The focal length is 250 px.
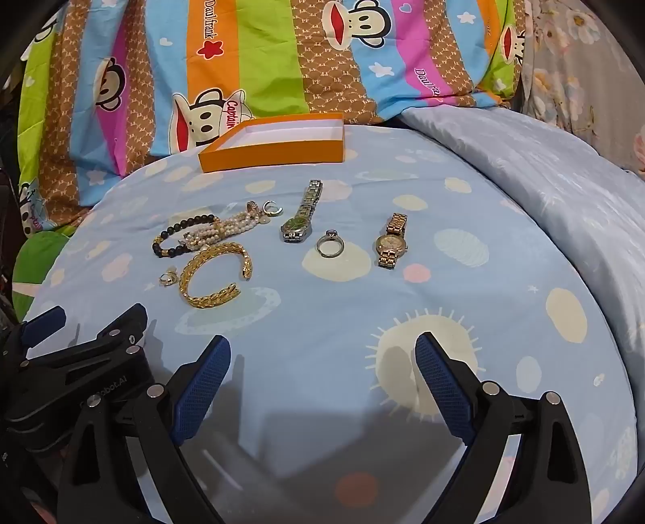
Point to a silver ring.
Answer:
[329,244]

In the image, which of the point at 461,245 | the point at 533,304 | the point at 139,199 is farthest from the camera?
the point at 139,199

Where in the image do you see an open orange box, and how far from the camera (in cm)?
(274, 143), 28.9 cm

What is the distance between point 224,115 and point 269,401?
0.58 meters

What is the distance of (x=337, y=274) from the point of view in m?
0.17

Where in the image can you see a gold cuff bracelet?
(214,274)

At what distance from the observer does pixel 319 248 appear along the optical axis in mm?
190

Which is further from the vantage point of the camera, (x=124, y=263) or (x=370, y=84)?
(x=370, y=84)

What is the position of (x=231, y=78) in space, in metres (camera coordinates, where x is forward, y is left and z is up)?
(0.430, 0.218, 0.454)

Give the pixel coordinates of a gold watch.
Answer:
(391, 242)

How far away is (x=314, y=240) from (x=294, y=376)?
0.11 meters

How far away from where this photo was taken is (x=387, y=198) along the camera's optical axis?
9.31 inches

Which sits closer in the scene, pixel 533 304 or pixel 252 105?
pixel 533 304

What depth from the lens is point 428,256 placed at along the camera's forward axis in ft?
0.58

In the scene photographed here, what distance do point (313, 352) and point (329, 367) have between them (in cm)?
1.2

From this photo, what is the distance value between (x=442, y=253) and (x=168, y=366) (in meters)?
0.21

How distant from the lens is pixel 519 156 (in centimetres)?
27.0

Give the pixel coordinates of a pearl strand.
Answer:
[230, 228]

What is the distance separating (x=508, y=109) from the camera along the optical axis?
1.934 feet

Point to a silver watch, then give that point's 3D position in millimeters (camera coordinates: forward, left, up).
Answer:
[300, 218], at (210, 20, 45)

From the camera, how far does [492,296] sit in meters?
0.15

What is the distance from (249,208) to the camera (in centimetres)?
22.5

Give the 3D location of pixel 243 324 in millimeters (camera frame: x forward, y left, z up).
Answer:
(146, 50, -33)
